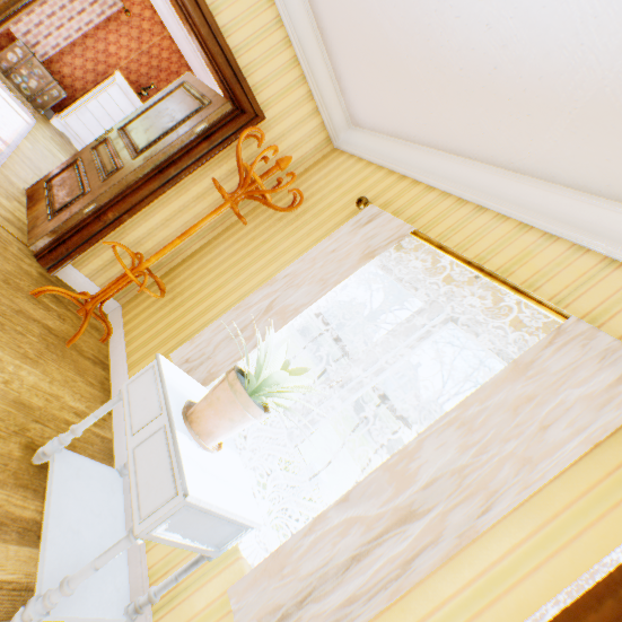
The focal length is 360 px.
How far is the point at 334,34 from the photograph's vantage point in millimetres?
2933

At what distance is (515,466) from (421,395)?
74.5 m

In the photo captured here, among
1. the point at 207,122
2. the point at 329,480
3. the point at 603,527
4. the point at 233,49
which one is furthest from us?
the point at 329,480

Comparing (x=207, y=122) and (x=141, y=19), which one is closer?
(x=207, y=122)

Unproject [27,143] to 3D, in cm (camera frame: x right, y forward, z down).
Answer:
(-400, 484, -236)

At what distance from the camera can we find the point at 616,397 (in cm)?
140

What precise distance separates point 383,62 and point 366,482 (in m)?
2.82

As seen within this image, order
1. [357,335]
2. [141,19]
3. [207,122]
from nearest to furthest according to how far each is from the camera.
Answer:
[207,122], [141,19], [357,335]

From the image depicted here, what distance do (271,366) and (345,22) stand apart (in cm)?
271

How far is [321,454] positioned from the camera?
33.7 meters

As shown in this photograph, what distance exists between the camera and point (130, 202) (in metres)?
3.18

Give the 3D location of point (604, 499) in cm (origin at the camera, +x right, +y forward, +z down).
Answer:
(102, 133, 66)

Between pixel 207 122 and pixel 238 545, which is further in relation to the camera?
pixel 207 122

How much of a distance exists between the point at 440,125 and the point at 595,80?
3.59ft

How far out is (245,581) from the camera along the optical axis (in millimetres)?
1520

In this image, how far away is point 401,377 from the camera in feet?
241

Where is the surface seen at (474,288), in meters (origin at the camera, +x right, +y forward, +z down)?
(0.91, 2.07, -0.13)

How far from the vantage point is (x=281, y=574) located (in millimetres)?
1489

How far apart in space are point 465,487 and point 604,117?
5.67 ft

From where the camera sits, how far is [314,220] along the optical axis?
124 inches

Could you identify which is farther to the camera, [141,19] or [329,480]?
[329,480]

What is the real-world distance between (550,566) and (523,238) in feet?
5.21

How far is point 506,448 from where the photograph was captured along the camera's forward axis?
1.43 meters
